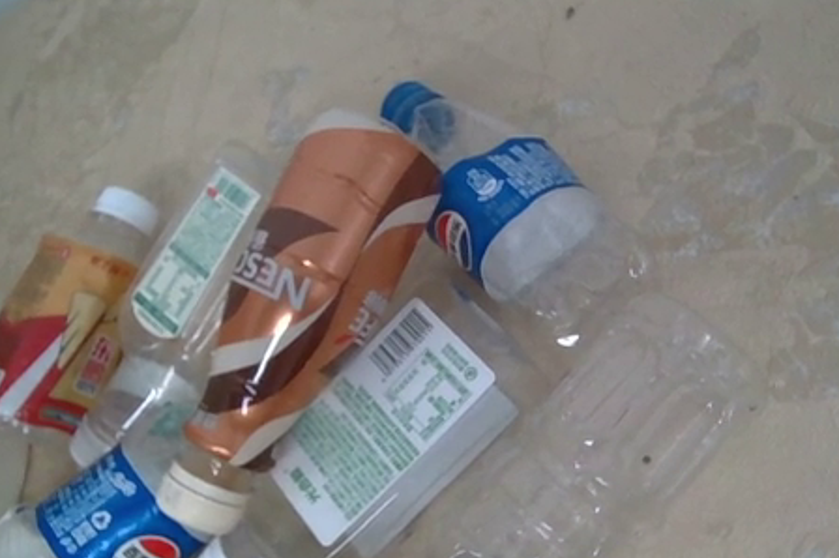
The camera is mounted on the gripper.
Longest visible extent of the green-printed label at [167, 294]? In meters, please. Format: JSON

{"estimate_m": 0.075}

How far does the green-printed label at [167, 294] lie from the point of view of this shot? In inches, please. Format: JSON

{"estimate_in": 12.5}

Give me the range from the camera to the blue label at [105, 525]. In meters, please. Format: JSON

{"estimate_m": 0.288}

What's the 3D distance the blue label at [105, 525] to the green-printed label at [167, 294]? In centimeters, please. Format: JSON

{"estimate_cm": 9.8}

